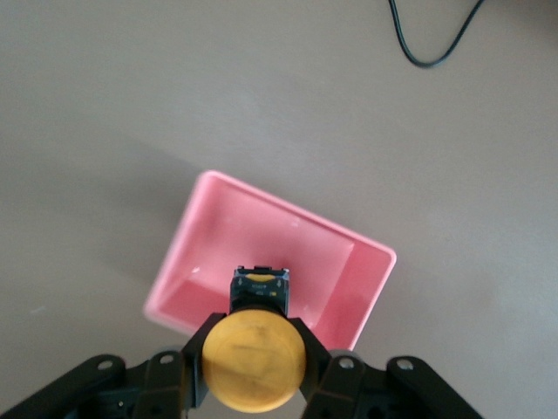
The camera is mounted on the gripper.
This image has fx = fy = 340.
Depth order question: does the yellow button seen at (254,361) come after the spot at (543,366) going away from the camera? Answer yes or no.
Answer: No
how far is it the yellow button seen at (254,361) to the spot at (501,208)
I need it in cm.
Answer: That's roughly 28.6 cm.
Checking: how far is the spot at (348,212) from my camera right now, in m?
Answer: The spot at (348,212) sits about 0.296 m away.
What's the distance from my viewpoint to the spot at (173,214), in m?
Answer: That's 0.287 m.
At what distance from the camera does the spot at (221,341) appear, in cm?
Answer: The depth is 12.2 cm.
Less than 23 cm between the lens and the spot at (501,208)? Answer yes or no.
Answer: No
